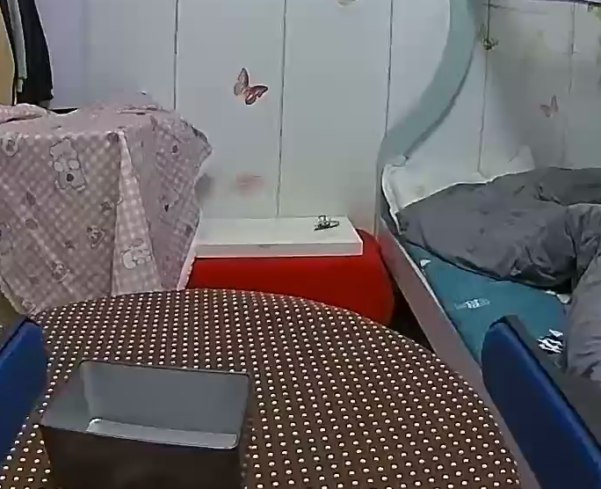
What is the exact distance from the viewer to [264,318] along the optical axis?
643mm

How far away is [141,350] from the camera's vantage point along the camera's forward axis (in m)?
0.563

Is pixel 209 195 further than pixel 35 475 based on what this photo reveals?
Yes

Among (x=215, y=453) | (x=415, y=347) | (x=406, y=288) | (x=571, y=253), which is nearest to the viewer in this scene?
(x=215, y=453)

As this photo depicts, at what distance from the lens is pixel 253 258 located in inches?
68.66

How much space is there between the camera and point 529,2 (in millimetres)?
1843

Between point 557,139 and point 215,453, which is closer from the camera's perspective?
point 215,453

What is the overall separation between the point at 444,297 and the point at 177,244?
32.48 inches

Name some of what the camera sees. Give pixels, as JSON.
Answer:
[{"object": "box", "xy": [148, 431]}]

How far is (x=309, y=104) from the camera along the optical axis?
1.936 m

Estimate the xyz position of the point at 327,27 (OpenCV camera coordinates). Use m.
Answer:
(0.104, -0.774, 1.843)

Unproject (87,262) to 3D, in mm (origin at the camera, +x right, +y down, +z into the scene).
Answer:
(-526, 55, 1279)

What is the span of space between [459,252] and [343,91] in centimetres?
77.1

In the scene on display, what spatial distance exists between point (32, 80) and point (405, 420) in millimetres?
1631

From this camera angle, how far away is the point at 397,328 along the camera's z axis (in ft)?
6.412

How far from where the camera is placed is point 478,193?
1758mm

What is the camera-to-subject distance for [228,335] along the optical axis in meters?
0.605

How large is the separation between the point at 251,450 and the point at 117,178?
0.957m
